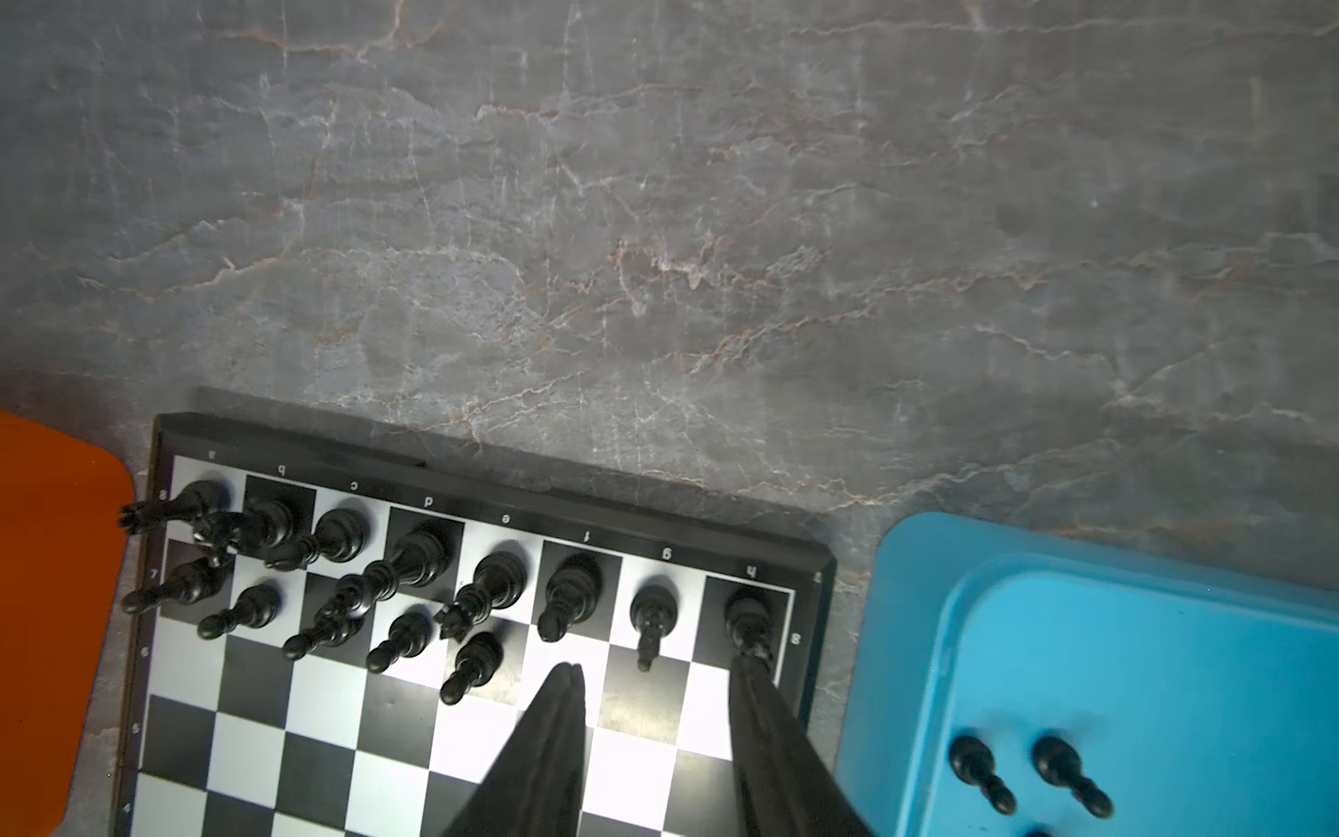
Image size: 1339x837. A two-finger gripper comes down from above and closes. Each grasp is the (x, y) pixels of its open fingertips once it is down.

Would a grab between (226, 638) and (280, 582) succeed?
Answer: Yes

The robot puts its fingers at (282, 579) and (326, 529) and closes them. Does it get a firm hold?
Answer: No

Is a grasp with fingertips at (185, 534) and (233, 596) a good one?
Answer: No

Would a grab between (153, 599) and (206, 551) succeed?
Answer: Yes

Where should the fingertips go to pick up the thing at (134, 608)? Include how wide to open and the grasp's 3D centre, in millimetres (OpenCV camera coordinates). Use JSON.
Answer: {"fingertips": [[158, 612], [215, 561]], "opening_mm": 33, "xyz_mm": [-186, 64, 188]}

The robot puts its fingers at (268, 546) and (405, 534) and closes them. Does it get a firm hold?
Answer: No

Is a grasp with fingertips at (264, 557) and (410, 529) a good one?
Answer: No

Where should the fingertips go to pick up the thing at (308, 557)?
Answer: [[306, 601], [365, 471]]

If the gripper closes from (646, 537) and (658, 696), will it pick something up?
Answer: Yes

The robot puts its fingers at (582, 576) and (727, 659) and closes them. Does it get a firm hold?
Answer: No

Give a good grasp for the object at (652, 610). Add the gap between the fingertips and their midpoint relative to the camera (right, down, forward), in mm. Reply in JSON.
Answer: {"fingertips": [[633, 534], [674, 700]], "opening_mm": 59, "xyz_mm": [0, 68, 170]}

